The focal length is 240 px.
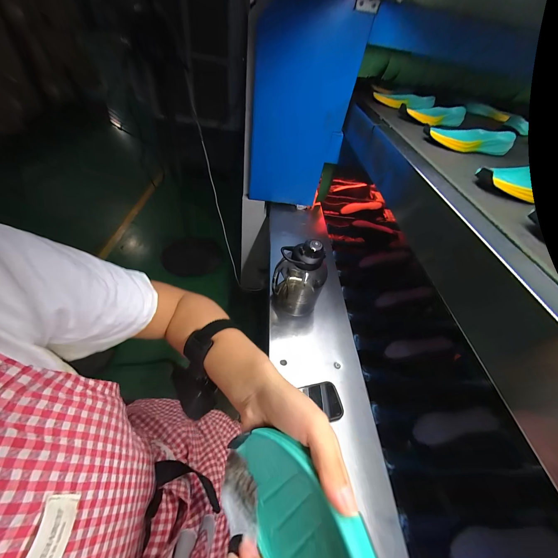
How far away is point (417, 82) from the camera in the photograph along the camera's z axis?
32.26 inches

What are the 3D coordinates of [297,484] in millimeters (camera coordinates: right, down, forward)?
(14, 156, 180)

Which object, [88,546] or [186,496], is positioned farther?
[186,496]

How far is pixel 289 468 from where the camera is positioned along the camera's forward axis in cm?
18.3

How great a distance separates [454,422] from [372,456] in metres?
0.231

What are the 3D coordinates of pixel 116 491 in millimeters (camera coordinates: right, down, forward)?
(-137, 180, 201)

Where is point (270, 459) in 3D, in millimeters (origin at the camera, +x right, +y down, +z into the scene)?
(-7, 147, 193)

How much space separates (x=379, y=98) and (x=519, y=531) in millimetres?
1175

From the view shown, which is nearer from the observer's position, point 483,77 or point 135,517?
point 135,517

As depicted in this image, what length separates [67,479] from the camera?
16.3 centimetres

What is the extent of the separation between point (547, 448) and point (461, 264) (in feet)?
1.321

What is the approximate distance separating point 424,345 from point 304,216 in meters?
0.677

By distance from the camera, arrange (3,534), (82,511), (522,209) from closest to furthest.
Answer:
(3,534), (82,511), (522,209)

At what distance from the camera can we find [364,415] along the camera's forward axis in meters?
0.537

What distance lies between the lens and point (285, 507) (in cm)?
18.5

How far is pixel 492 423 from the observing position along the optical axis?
540 mm

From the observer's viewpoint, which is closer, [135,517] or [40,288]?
[40,288]

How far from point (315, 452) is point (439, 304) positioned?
0.809 metres

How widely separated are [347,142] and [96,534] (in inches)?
39.96

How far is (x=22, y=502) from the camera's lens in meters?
0.139

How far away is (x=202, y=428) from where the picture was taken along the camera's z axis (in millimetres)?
474

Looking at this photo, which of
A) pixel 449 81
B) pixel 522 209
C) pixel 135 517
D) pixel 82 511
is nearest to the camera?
pixel 82 511

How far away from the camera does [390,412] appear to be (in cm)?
58.7
